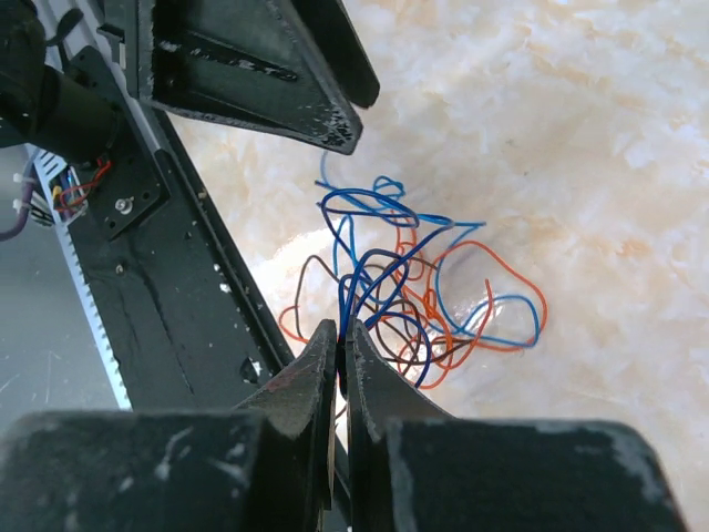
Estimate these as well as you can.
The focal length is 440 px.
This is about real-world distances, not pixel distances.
(1) How long would a straight line from the spot at pixel (532, 74) to the spot at pixel (110, 395) be?
Solution: 38.4 cm.
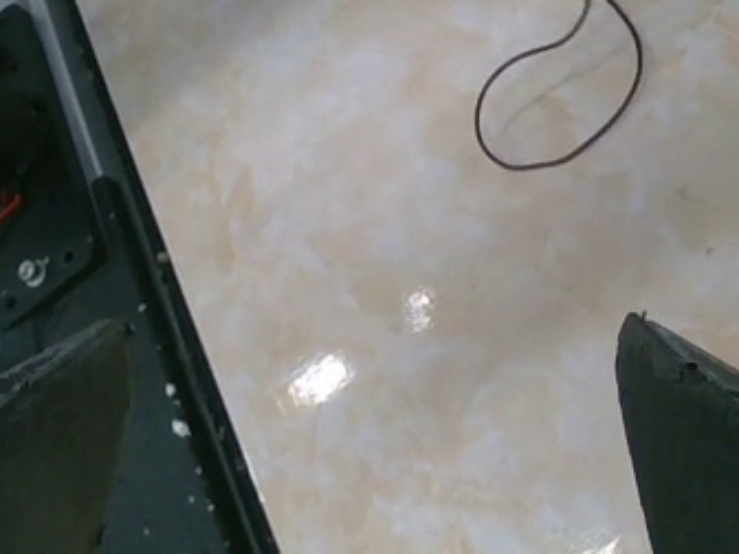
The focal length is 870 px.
(2) How long would a straight line from the spot at pixel (416, 185) to the spot at pixel (337, 515) be?
Solution: 13.1 cm.
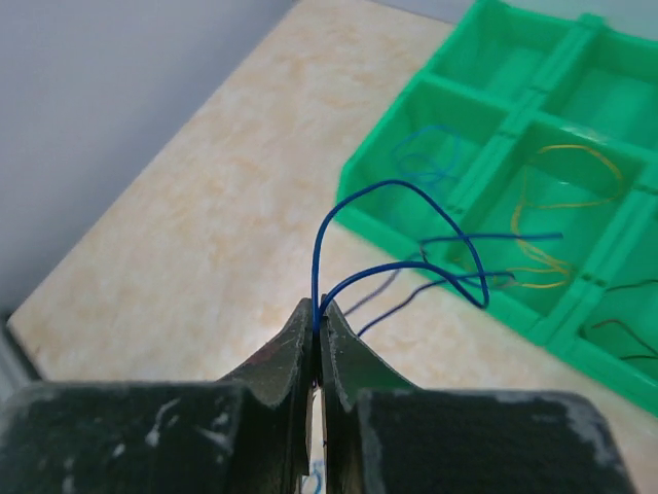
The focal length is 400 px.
(3) How long would a straight line from the spot at pixel (13, 236) to the spot at pixel (617, 260) be?
Solution: 71.9 cm.
